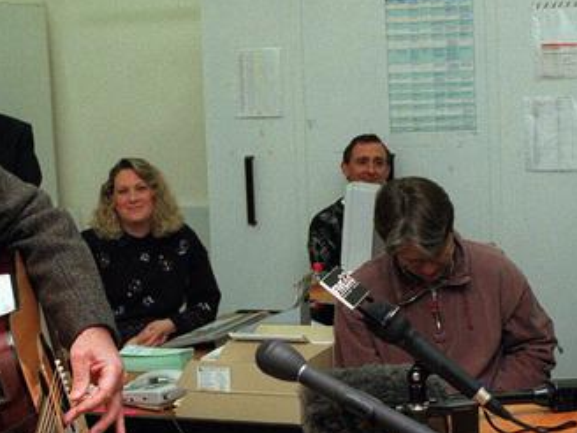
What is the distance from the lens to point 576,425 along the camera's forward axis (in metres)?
2.50

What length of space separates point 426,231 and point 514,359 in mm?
392

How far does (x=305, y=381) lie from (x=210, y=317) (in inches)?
105

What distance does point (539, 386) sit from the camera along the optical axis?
2673mm

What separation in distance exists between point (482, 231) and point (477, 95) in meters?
0.55

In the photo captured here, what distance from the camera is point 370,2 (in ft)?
15.8

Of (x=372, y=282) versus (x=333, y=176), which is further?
(x=333, y=176)

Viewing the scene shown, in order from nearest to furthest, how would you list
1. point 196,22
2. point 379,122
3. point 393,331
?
1. point 393,331
2. point 379,122
3. point 196,22

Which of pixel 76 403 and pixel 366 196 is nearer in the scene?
pixel 76 403

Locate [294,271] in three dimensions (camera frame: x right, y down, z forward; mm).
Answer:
(27, 241, 5052)

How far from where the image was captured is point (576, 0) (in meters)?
4.54

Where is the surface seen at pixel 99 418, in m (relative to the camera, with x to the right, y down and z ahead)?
(-0.28, 0.30, 1.72)

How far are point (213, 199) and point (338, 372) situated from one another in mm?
2862

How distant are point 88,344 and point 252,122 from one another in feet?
11.1

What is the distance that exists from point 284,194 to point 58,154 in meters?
1.64

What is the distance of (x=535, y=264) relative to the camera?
4689mm

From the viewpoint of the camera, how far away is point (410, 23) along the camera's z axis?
15.6ft

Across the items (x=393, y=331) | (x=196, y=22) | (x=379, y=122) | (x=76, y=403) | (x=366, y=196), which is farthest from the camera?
(x=196, y=22)

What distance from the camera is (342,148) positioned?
493 cm

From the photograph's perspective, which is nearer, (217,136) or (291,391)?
(291,391)

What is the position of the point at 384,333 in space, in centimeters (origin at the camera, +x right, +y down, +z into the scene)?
(17, 20, 203)

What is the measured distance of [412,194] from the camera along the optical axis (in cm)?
293

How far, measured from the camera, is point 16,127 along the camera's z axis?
16.4 feet
